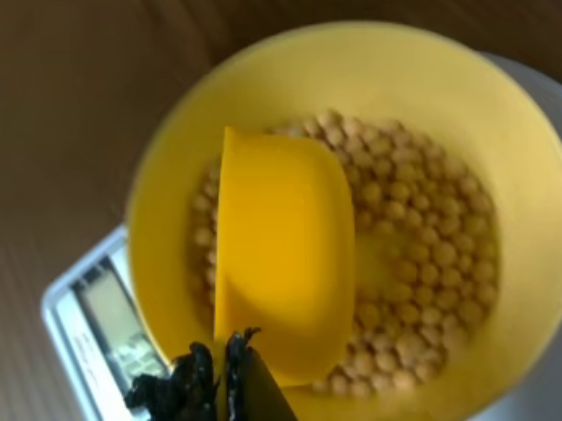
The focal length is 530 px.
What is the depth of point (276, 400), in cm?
7.3
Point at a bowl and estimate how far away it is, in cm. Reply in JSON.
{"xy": [379, 72], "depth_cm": 16.6}
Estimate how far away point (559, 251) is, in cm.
12.4
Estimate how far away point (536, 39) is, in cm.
22.3
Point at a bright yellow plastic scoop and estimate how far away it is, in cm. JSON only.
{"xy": [285, 259], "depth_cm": 10.6}
